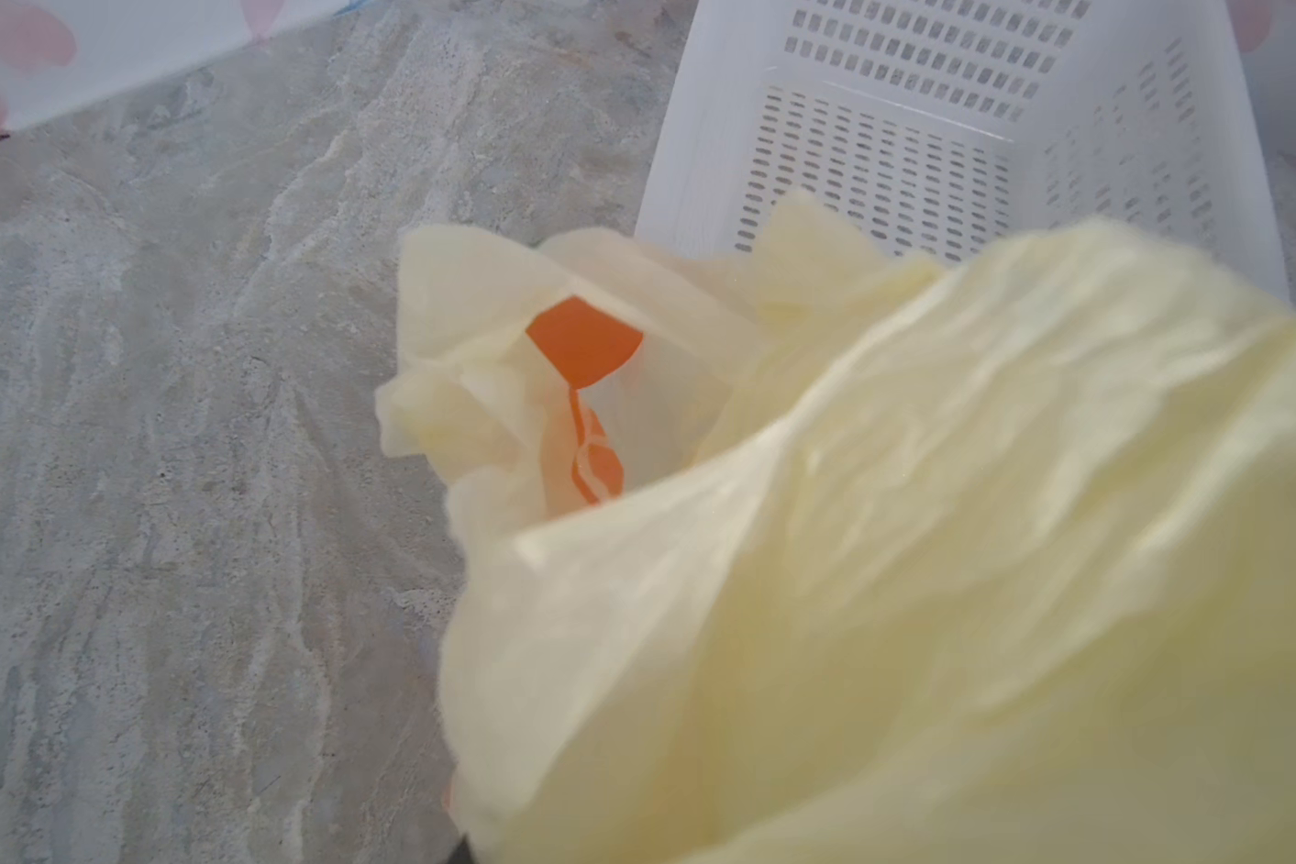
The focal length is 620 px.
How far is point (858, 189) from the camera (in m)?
0.385
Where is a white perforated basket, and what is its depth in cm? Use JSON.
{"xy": [978, 84], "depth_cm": 39.2}
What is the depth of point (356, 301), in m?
0.318
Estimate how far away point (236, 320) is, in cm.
30.7
